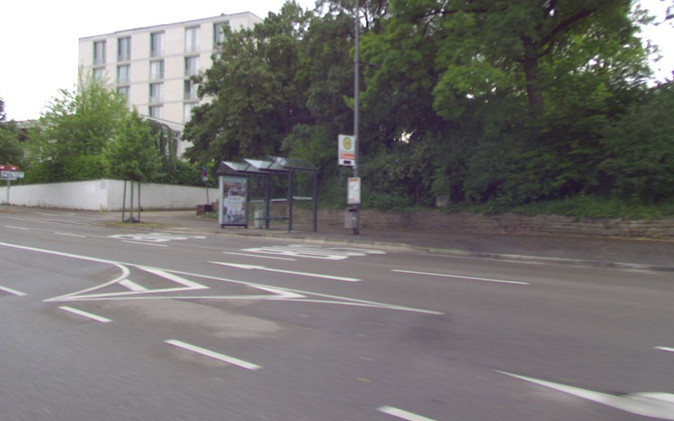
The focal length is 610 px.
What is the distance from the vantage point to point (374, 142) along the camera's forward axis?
33.6 m

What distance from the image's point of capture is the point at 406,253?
16534mm

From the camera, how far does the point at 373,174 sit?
2802cm

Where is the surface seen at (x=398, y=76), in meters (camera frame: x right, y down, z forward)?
(2.49, -5.30, 24.57)

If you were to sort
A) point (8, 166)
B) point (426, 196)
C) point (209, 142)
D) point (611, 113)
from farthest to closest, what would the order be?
point (8, 166) > point (209, 142) > point (426, 196) > point (611, 113)

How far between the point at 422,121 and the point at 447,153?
7.65m

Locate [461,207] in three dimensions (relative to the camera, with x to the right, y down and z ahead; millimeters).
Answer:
(4997, -148, 24379)

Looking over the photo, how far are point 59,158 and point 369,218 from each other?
31.7 m

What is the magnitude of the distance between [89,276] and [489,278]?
7687 millimetres

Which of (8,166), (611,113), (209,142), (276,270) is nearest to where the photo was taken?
(276,270)

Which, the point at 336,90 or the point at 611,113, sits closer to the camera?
the point at 611,113

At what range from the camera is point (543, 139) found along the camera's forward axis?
2243 centimetres

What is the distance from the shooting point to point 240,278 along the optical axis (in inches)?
455

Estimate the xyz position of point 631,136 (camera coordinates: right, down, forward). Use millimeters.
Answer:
(9489, -2327, 19591)

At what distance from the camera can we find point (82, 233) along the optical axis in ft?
85.9

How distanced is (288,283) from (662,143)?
44.9ft

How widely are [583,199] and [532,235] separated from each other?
2235 mm

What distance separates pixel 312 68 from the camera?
34.0 meters

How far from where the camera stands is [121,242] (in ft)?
70.2

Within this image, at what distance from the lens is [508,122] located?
2625cm

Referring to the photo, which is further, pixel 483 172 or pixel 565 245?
pixel 483 172

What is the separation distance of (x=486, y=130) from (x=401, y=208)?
487 centimetres

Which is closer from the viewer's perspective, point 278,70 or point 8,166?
point 278,70
